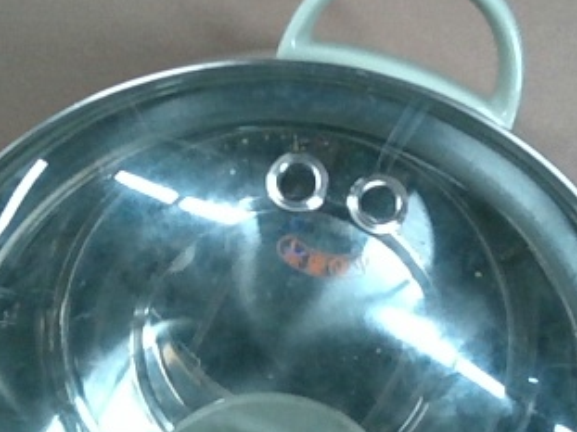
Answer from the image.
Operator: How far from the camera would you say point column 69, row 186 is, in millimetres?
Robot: 211 millimetres
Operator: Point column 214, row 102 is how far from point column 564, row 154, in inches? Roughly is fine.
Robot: 8 inches
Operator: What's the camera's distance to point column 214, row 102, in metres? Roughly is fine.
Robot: 0.20 metres
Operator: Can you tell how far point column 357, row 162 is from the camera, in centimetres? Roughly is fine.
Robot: 21 centimetres
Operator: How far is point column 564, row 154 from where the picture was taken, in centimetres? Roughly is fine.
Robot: 32 centimetres
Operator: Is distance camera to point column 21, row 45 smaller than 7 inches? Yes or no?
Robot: no
